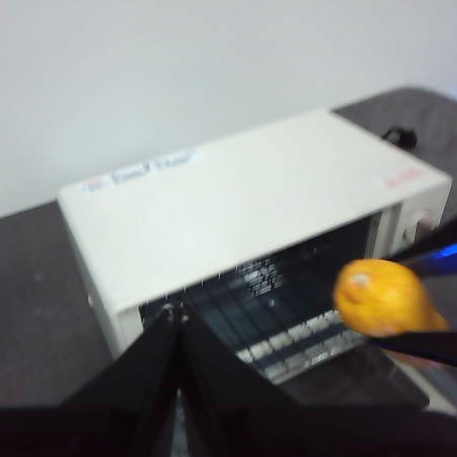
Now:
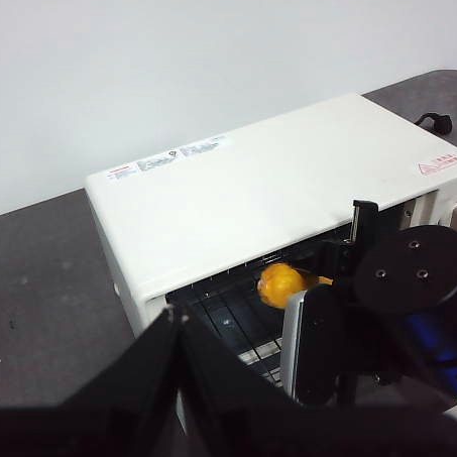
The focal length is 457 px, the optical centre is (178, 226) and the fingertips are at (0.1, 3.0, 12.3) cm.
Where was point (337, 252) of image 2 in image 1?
[306, 265]
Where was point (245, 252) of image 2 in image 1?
[218, 263]
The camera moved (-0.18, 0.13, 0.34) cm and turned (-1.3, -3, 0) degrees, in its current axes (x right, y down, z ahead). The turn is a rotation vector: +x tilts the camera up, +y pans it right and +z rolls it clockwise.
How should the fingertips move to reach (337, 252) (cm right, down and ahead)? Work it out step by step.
In image 1: (306, 265)
Lens distortion: small
With the camera's turn undone = (306, 265) rotated by (1.3, 3, 0) degrees = (332, 255)
Disparity in x = 332 - 337 = -5 px, too small to triangulate
Depth by eye ~ 31.6 cm
Right of the camera = (x - centre x) * depth / focal length = (337 - 178) * 31.6 / 457 = 11.0 cm
Down from the camera = (y - centre y) * depth / focal length = (252 - 226) * 31.6 / 457 = 1.8 cm
Offset = (right, down, depth) - fingertips = (11.0, 1.8, 31.6) - (0.1, 3.0, 12.3) = (10.9, -1.2, 19.3) cm
Would closing now pinch that exact spot? no
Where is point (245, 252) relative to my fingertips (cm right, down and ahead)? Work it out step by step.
In image 1: (218, 263)
Lens distortion: small
With the camera's turn undone = (218, 263) rotated by (1.3, 3, 0) degrees = (242, 253)
Disparity in x = 242 - 245 = -3 px, too small to triangulate
Depth by eye ~ 38.2 cm
Right of the camera = (x - centre x) * depth / focal length = (245 - 178) * 38.2 / 457 = 5.6 cm
Down from the camera = (y - centre y) * depth / focal length = (252 - 226) * 38.2 / 457 = 2.2 cm
Offset = (right, down, depth) - fingertips = (5.6, 2.2, 38.2) - (0.1, 3.0, 12.3) = (5.5, -0.8, 25.9) cm
Would closing now pinch that exact spot? no
